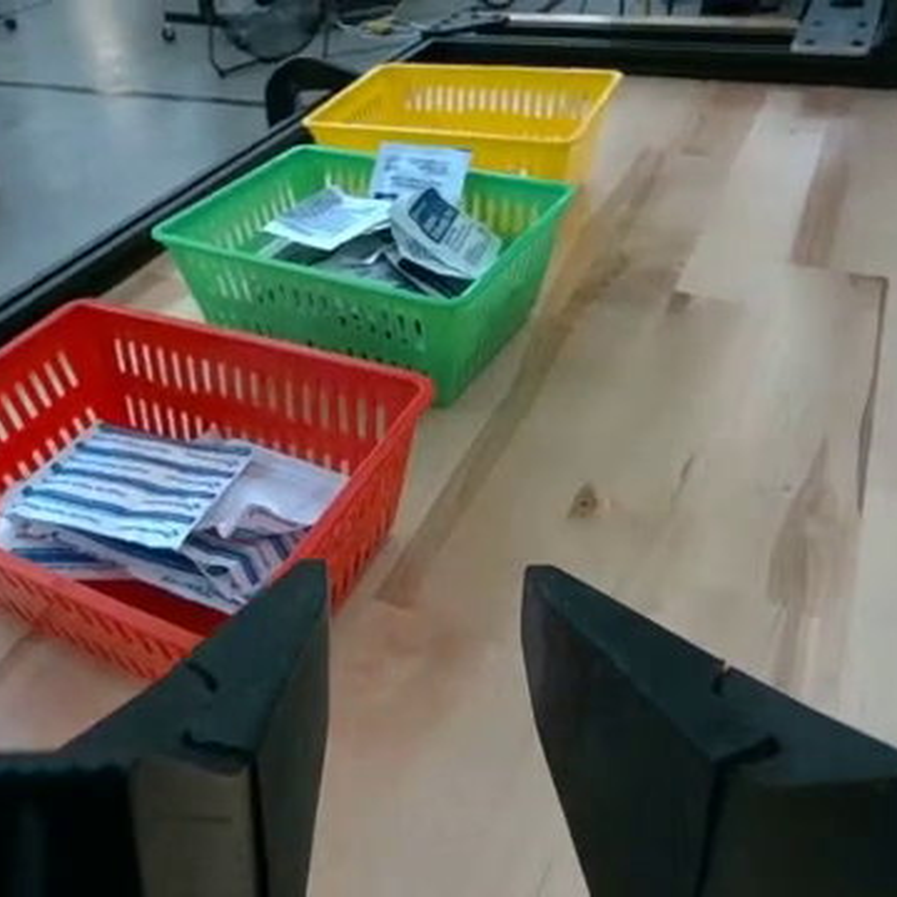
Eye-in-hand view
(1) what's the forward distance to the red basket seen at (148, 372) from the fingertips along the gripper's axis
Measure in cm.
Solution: 19.9
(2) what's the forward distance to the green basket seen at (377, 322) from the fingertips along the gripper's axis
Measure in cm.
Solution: 21.7
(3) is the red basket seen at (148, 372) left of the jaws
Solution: Yes
